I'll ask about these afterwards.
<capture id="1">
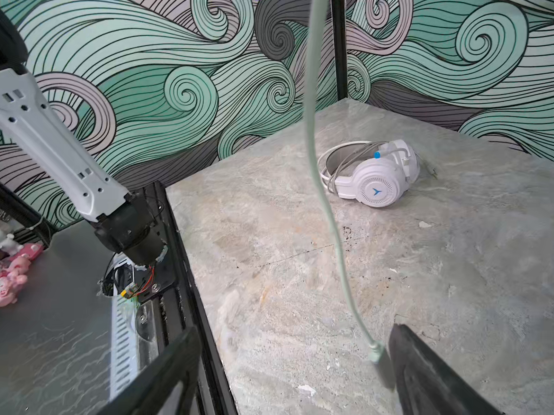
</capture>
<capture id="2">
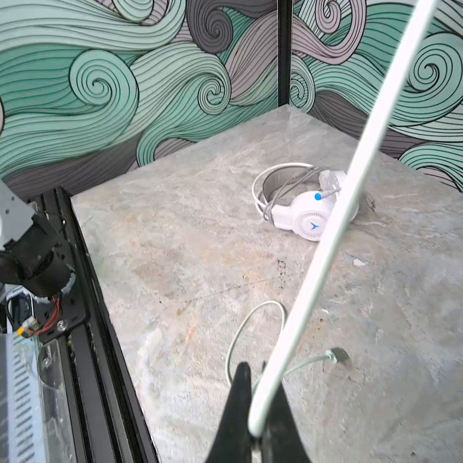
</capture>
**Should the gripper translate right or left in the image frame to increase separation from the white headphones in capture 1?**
left

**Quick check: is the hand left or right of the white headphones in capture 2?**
left

